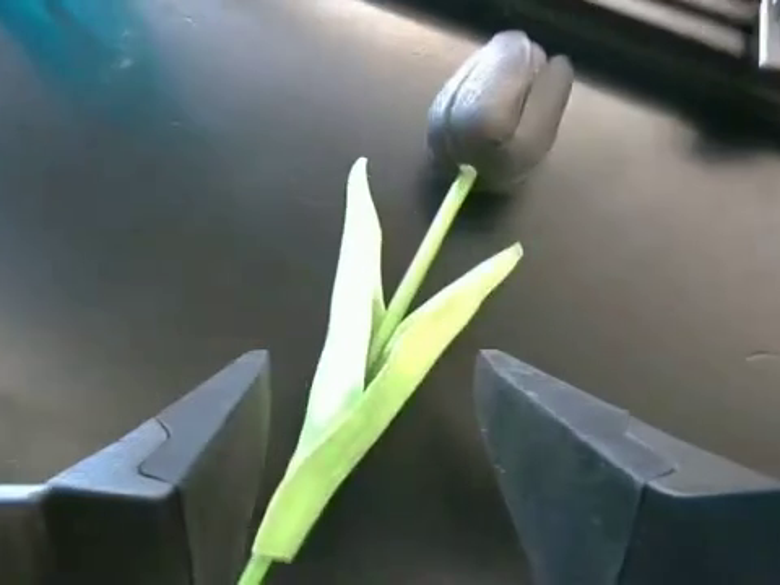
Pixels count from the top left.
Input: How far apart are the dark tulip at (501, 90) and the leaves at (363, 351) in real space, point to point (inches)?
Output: The distance from the dark tulip to the leaves is 3.0 in.
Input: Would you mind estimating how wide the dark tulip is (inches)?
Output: In reality, the dark tulip is 1.3 in wide.
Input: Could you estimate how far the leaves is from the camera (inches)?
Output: From the lens, the leaves are about 5.3 in away.
